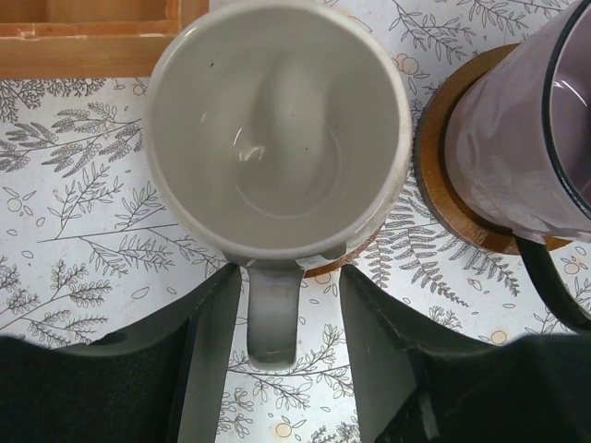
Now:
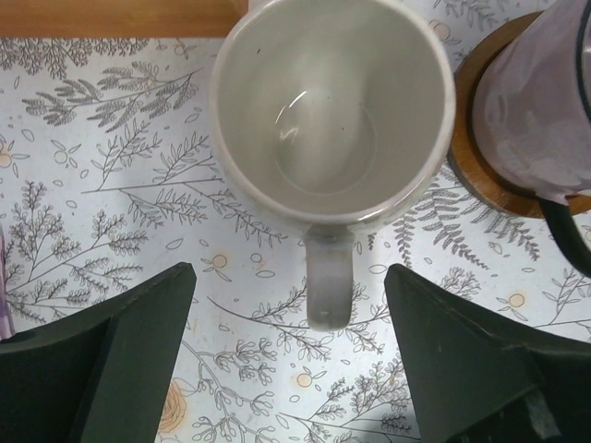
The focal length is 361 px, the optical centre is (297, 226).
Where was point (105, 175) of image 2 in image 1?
[63, 223]
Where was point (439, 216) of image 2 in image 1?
[415, 254]
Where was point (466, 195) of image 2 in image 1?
[443, 231]
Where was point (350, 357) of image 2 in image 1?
[330, 404]
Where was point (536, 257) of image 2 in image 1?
[516, 293]
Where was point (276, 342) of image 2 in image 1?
[252, 392]
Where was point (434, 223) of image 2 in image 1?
[411, 262]
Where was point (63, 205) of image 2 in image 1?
[18, 255]
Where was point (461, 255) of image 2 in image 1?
[440, 293]
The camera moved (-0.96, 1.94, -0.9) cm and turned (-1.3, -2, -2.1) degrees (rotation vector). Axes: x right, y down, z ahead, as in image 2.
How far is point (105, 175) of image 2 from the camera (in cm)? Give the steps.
In image 1: (63, 223)
Lens distortion: small
Corrected for the turn = (63, 223) rotated by (1.3, 2, 2.1) degrees = (81, 207)
Parallax in y = 207 - 175 = 32 px
Pixels from centre = 207 - 226 = -19 px
Depth = (focal length * move down - pixels from centre * move ahead) / parallax = (361 * 1.94 - (-19) * (-0.9)) / 32 = (700.34 - 17.1) / 32 = 683.24 / 32 = 21.4 cm
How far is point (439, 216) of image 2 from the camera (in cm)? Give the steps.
In image 1: (415, 254)
Lens distortion: small
Corrected for the turn = (415, 254) rotated by (1.3, 2, 2.1) degrees = (428, 251)
Parallax in y = 251 - 216 = 35 px
Pixels from centre = 251 - 226 = 25 px
Depth = (focal length * move down - pixels from centre * move ahead) / parallax = (361 * 1.94 - 25 * (-0.9)) / 35 = (700.34 - (-22.5)) / 35 = 722.84 / 35 = 20.7 cm
